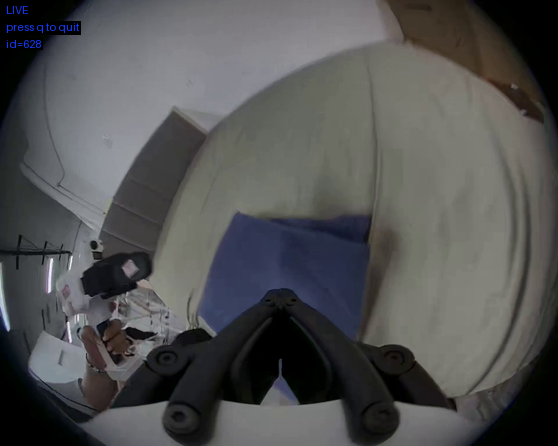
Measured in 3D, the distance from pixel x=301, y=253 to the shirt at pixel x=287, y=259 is 19 millimeters.
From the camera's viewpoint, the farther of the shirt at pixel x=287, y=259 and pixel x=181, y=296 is pixel x=181, y=296.
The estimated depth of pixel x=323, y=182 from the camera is 243 millimeters.
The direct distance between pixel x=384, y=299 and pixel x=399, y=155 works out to 191 millimeters.
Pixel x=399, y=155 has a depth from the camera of 180 millimeters.
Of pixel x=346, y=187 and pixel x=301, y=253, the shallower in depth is pixel x=301, y=253.
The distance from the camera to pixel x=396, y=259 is 145 millimeters.
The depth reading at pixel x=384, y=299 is 136 millimeters.
